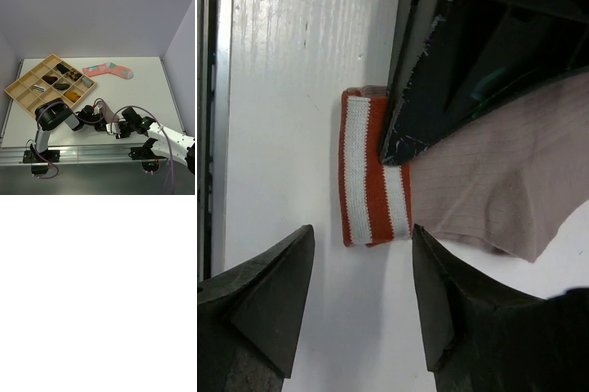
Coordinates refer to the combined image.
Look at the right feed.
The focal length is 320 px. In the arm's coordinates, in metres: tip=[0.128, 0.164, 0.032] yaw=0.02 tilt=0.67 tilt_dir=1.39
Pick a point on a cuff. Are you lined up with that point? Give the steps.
Cuff: pixel (371, 171)
Spot straight below the gripper: (359, 226)
Error right in the image ≈ 0.006 m
Error up in the image ≈ 0.027 m
Image right, in the arm's axes = (cos(yaw), sin(yaw)) = (cos(0.02), sin(0.02)) = (1.000, 0.020)
Image up, in the arm's axes = (-sin(yaw), cos(yaw)) = (-0.020, 1.000)
Move = error right × image right + error up × image up = 0.006 × (1.000, 0.020) + 0.027 × (-0.020, 1.000) = (0.005, 0.027) m
New position = tip + move = (0.128, 0.164) + (0.005, 0.027) = (0.133, 0.191) m
Distance to move = √(0.005² + 0.027²) = 0.027 m
Lined up (within 0.02 m)? 0.027 ≥ 0.02, so no
